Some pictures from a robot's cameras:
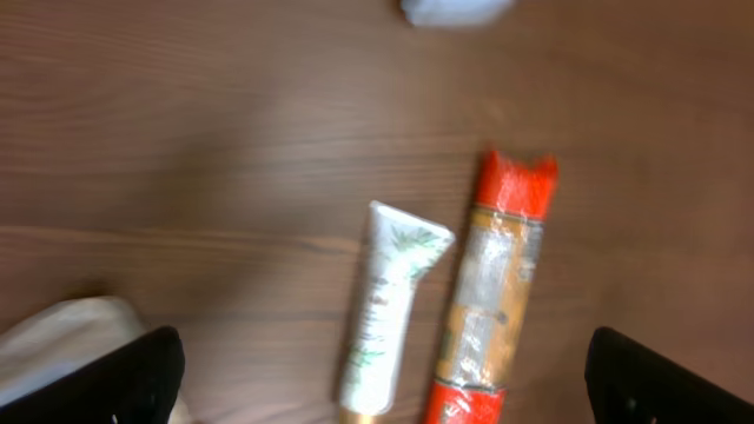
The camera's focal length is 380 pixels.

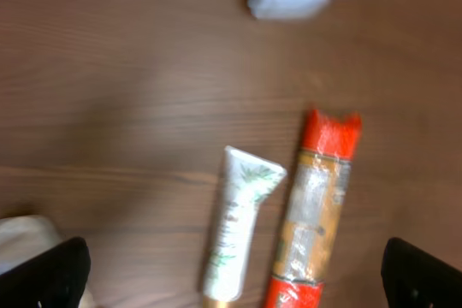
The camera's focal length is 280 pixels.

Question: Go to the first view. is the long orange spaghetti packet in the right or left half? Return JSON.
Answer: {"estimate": "right"}

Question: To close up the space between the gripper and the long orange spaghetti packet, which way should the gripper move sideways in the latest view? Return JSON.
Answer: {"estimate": "right"}

